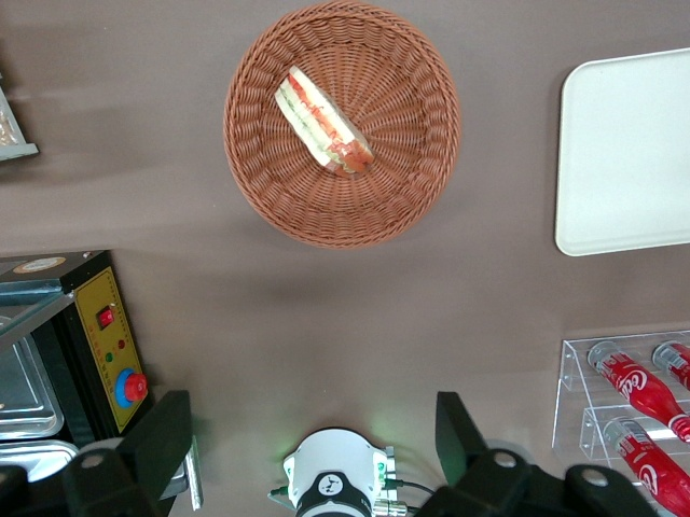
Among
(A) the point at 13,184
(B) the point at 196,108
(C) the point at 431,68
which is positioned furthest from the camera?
(A) the point at 13,184

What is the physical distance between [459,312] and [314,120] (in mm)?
377

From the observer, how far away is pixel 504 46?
1.740ft

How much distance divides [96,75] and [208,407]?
21.20 inches

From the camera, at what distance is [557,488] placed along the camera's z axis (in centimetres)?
10.0

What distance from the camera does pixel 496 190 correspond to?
595 mm

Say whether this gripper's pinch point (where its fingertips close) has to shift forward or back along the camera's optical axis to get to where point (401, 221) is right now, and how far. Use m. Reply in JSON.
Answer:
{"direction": "forward", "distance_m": 0.391}

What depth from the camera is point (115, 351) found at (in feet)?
2.016

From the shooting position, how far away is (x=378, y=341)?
0.683m

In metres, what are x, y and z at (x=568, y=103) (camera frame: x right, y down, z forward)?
(0.293, -0.213, 0.552)

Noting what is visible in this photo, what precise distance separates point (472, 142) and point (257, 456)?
0.652m

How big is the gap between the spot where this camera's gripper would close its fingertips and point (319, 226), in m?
0.426

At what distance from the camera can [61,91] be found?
550 mm

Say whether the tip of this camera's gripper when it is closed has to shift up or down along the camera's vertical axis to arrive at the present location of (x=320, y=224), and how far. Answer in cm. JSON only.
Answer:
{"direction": "up", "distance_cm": 10.7}

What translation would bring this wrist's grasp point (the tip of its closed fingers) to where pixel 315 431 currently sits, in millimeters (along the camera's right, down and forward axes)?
(-47, 250, 590)

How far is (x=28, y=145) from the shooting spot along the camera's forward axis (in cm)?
55.4

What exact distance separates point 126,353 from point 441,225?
519mm

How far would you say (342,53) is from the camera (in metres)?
0.522

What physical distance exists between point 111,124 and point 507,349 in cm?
68.2

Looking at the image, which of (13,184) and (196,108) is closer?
(196,108)

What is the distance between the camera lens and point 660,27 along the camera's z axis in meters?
0.524

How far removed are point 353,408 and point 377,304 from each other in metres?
0.207

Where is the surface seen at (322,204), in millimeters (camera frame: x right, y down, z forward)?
(-35, -84, 588)

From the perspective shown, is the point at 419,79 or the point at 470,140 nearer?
the point at 419,79

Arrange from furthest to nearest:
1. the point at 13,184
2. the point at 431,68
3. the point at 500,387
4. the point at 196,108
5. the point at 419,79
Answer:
1. the point at 500,387
2. the point at 13,184
3. the point at 196,108
4. the point at 419,79
5. the point at 431,68

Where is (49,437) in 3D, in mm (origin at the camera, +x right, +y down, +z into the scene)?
(-414, 241, 576)

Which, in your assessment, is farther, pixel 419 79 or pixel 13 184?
pixel 13 184
